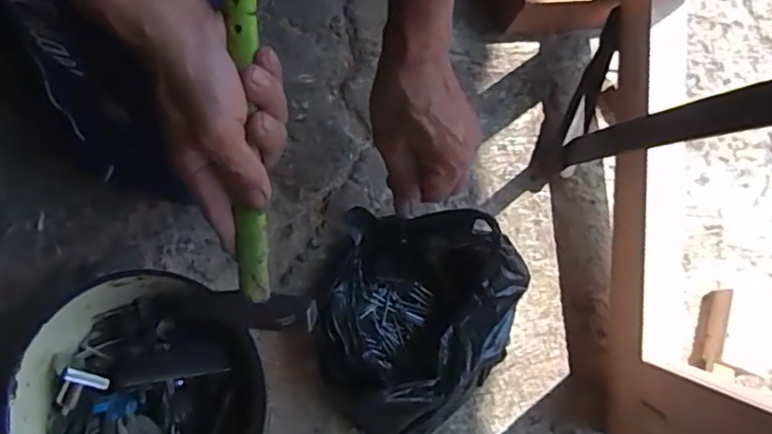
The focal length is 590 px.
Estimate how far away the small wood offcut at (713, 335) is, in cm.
53.3
